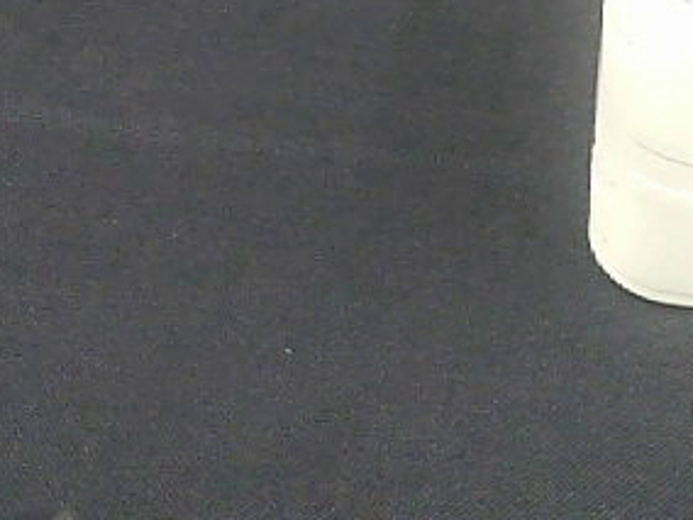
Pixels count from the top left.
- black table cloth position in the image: (140, 230)
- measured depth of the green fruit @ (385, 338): not in view
